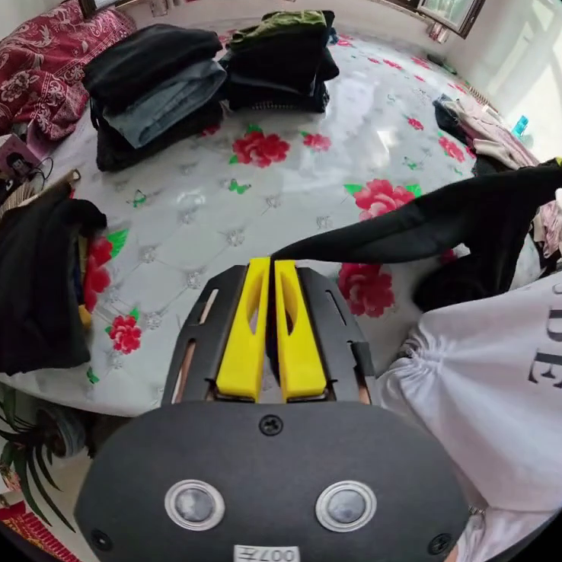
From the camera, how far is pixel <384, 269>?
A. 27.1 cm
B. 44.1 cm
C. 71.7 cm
B
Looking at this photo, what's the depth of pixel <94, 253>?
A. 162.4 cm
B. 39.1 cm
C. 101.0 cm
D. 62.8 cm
B
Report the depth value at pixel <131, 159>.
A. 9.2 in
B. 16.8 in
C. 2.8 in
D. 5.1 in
B
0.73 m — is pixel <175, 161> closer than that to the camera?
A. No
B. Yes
B
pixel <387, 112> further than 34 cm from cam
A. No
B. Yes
B
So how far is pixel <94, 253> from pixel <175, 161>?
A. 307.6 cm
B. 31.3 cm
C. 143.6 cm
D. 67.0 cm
B
